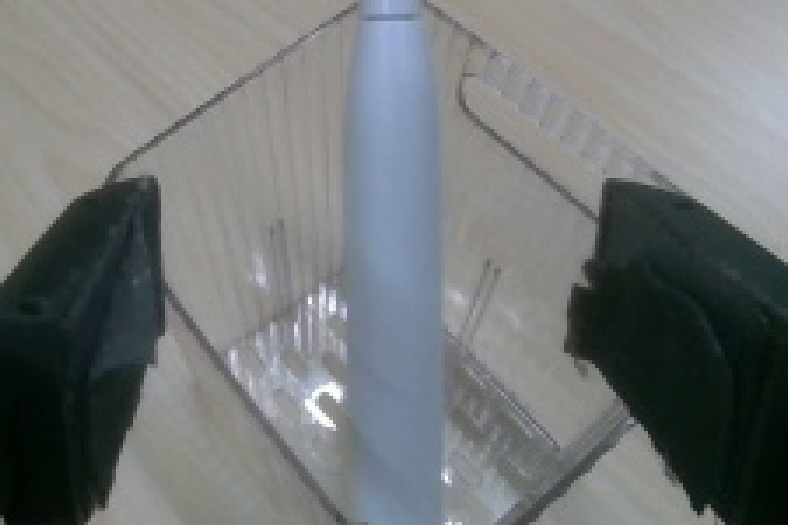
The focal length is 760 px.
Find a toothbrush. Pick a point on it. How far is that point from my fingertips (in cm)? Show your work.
Where the fingertips would meet: pixel (366, 236), depth ≈ 11.2 cm
Toothbrush: pixel (390, 215), depth ≈ 17.4 cm
Ahead = object depth − fingertip depth = 17.4 − 11.2 = 6.2 cm
Right of the fingertips ≈ 1.0 cm
Down from the fingertips ≈ 0.0 cm
Total distance = √(ahead² + right² + down²) = √(6.2² + 1.0² + 0.0²) = 6.3 cm
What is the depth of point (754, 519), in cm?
7.2
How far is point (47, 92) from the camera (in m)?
0.333
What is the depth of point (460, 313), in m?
0.251
